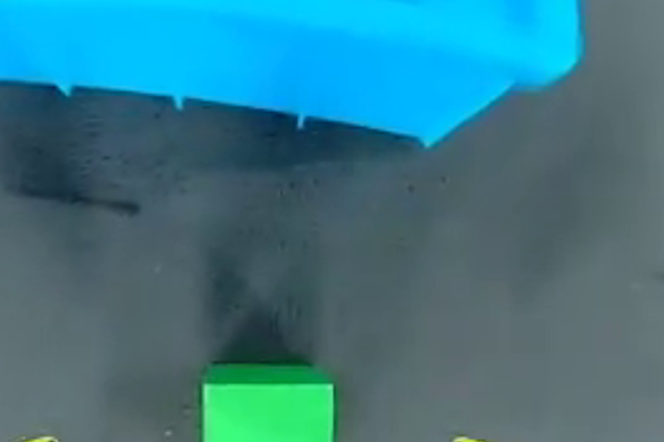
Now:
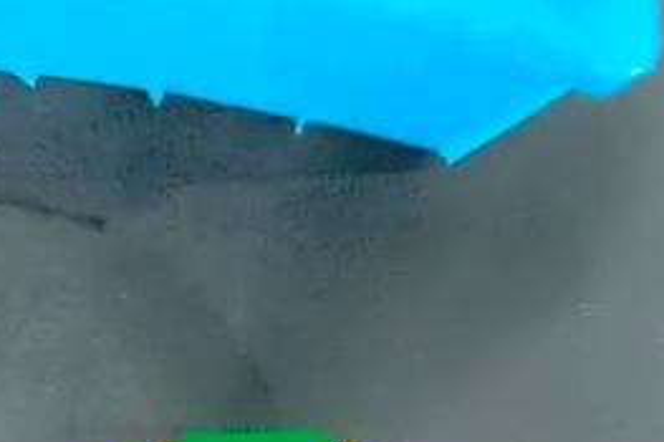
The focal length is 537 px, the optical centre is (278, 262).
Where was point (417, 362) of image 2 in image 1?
[412, 317]
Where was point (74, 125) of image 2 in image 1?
[105, 125]
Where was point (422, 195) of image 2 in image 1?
[408, 174]
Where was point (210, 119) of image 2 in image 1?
[224, 117]
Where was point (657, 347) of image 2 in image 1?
[628, 300]
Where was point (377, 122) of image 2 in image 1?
[366, 113]
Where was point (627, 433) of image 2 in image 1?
[605, 378]
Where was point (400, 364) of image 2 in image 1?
[397, 319]
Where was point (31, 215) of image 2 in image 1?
[71, 206]
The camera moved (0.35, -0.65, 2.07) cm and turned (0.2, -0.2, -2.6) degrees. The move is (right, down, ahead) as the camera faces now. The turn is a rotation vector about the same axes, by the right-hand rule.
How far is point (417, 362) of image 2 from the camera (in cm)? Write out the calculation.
Match in image 1: (412, 317)
Lens distortion: small
Corrected for the turn = (412, 317) rotated by (-0.2, 0.2, 2.6) degrees = (411, 325)
Disparity in y = 325 - 362 = -37 px
Pixels from centre = 325 - 262 = 63 px
Depth = (focal length * move down - pixels from centre * move ahead) / disparity = (537 * (-0.65) - 63 * 2.07) / (-37) = (-349.05 - 130.41) / (-37) = -479.46 / (-37) = 13.0 cm
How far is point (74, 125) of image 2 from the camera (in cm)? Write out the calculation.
Match in image 1: (105, 125)
Lens distortion: too large to triangulate
Depth by eye ~ 11.9 cm
